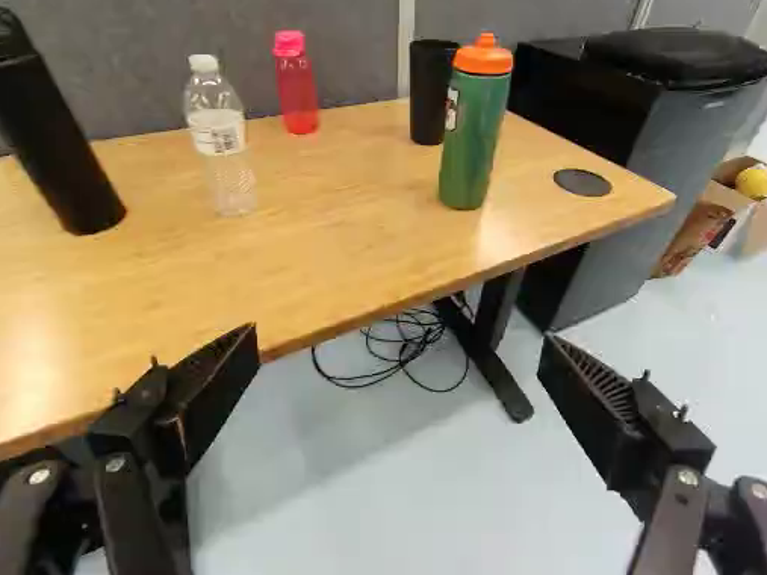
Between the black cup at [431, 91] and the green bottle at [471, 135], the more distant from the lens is the black cup.
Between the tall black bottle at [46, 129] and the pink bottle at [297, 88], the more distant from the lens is the pink bottle.
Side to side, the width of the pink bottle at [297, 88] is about 67 mm.
